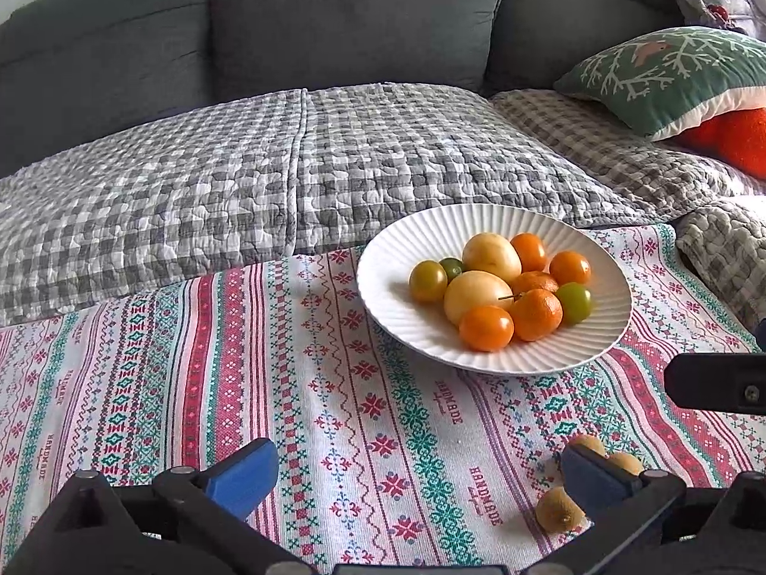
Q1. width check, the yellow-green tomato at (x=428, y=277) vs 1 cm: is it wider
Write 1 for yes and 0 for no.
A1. 1

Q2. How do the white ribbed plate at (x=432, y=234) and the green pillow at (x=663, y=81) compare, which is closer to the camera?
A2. the white ribbed plate

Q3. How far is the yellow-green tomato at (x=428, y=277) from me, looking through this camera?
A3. 31.8 cm

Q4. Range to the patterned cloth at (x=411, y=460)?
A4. 26.0 cm

